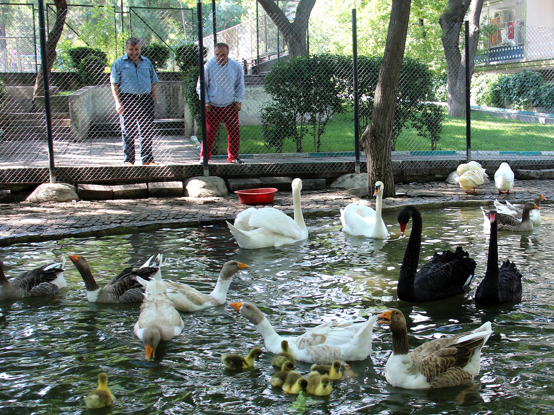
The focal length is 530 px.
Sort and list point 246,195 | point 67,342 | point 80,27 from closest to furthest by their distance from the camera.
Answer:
point 67,342 < point 246,195 < point 80,27

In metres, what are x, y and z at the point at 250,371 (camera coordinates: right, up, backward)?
(-0.21, -1.27, -4.12)

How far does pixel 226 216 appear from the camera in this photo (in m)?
9.07

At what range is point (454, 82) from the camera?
82.8 feet

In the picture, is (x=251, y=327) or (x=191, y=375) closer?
(x=191, y=375)

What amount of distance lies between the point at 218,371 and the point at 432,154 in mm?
11122

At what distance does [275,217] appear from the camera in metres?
7.56

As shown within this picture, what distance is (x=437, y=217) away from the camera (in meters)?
9.12

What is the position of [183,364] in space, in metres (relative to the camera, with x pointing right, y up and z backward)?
(-0.73, -1.24, -4.22)

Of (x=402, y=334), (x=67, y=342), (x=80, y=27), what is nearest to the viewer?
(x=402, y=334)

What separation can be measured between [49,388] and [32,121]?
49.7ft

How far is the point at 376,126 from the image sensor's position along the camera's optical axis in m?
10.4

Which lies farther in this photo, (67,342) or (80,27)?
(80,27)

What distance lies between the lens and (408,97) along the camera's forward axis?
13.3m

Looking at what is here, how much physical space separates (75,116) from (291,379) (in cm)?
1457

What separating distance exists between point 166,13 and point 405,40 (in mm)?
14743

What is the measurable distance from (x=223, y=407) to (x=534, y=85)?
28.2 metres

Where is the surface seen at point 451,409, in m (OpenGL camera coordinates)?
(1.15, -1.33, -3.49)

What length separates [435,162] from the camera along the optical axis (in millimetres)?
12498

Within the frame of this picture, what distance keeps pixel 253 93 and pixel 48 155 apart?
7.55 m

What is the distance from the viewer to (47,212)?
954cm

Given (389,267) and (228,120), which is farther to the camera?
(228,120)

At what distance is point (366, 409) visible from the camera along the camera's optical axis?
11.5ft
